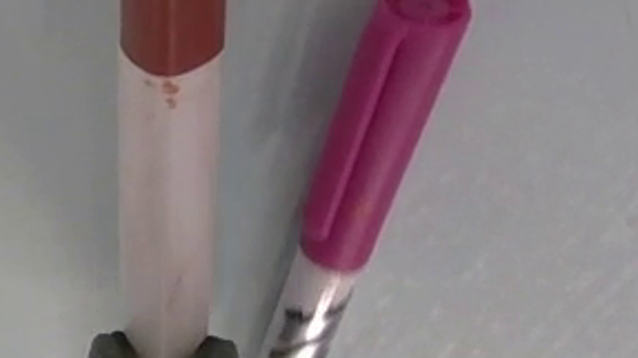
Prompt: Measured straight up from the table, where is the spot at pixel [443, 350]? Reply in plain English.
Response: It's 0.000 m up.

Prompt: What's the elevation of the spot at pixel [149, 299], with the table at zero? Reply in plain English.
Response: It's 0.021 m up.

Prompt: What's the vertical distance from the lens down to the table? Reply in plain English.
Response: The camera is at 0.123 m.

